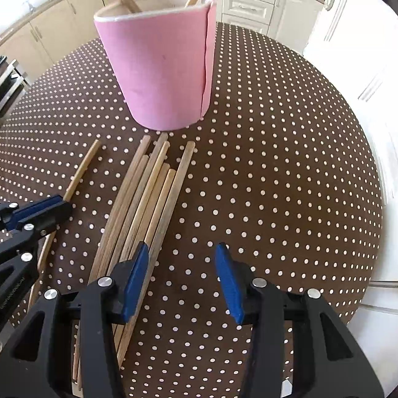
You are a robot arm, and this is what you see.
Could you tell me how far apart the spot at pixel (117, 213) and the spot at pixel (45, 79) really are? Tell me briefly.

Around 31.4 centimeters.

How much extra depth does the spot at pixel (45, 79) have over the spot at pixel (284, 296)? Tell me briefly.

By about 13.5 centimeters.

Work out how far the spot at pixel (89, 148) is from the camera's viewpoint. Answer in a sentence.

The camera is 17.3 centimeters from the spot at pixel (89, 148).

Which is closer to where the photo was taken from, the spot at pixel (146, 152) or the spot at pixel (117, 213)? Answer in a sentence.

That would be the spot at pixel (117, 213).

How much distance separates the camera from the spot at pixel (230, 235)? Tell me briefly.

About 15.4 centimeters from the camera.

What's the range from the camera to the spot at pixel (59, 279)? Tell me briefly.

13.4 centimeters from the camera.

